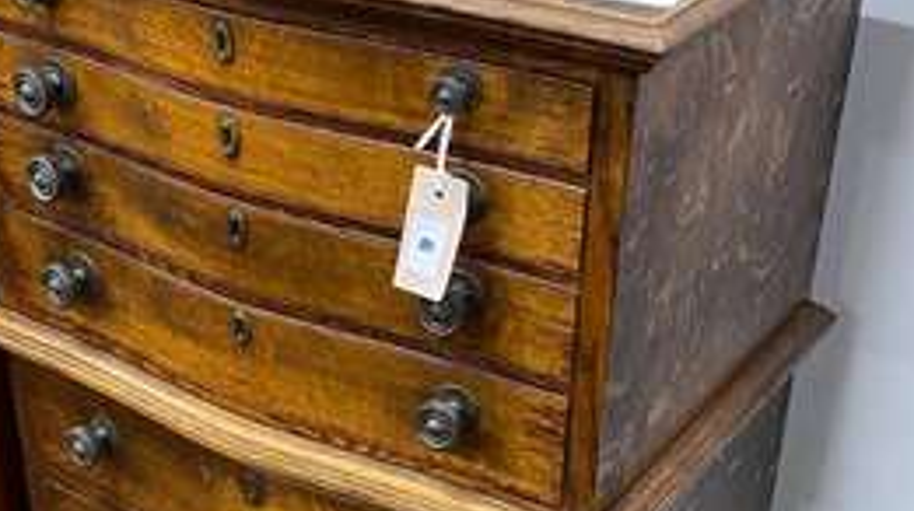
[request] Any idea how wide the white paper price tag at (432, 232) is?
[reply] 0.04 meters
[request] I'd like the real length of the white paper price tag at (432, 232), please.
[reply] 0.08 meters
